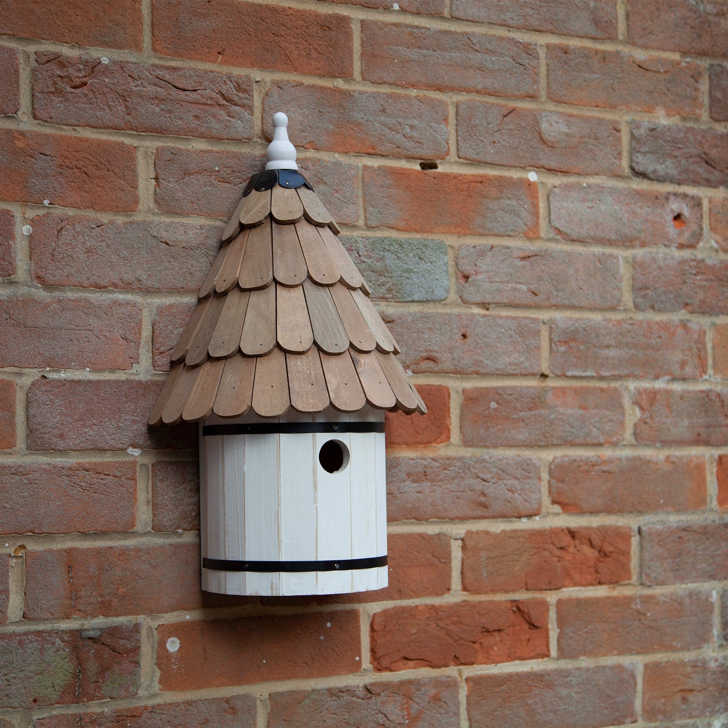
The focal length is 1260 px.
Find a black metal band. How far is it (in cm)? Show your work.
Pixel: (294, 565)
Edges: (204, 566), (386, 563)
Span in pixels = √((386 − 204)² + (566 − 563)²) = 182 px
Actual span ≈ 16.0 cm
Distance = focal length × actual span / span in pixels = 1260 × 16.0 / 182 = 110.8 cm
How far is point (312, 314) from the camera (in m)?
1.116
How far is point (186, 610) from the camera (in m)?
1.176
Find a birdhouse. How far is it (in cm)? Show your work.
Pixel: (287, 400)
Edges: (276, 116), (298, 593)
Span in pixels = √((298 − 276)² + (593 − 116)²) = 478 px
Actual span ≈ 42.3 cm
Distance = focal length × actual span / span in pixels = 1260 × 42.3 / 478 = 111.5 cm
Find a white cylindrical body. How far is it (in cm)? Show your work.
Pixel: (293, 507)
Edges: (201, 529), (384, 485)
Span in pixels = √((384 − 201)² + (529 − 485)²) = 188 px
Actual span ≈ 16.6 cm
Distance = focal length × actual span / span in pixels = 1260 × 16.6 / 188 = 111.3 cm
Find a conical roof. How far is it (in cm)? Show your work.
Pixel: (282, 320)
Edges: (276, 416), (293, 163)
Span in pixels = √((293 − 276)² + (416 − 163)²) = 254 px
Actual span ≈ 22.7 cm
Distance = focal length × actual span / span in pixels = 1260 × 22.7 / 254 = 112.6 cm
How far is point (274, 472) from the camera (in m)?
1.100
